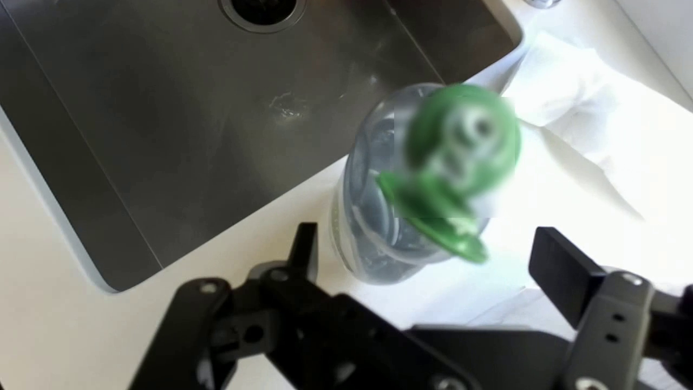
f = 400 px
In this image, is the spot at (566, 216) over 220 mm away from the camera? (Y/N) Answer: Y
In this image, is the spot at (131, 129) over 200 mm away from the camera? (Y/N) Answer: Y
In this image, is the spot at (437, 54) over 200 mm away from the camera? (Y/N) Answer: Y
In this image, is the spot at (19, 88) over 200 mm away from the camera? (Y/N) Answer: Y
